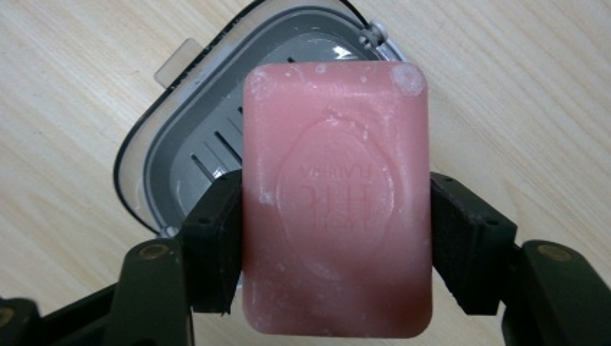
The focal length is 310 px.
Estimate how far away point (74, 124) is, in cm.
17.9
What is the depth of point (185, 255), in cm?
6.9
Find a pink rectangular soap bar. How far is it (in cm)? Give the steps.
Pixel: (336, 264)
Opposite edges: (244, 199), (428, 199)
Size in the image = 428 - 244 = 184 px
Actual size ≈ 4.9 cm
Depth = focal length × actual size / size in the image = 310 × 4.9 / 184 = 8.3 cm
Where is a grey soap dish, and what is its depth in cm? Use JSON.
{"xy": [180, 147], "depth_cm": 15.4}
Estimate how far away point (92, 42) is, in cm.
17.2
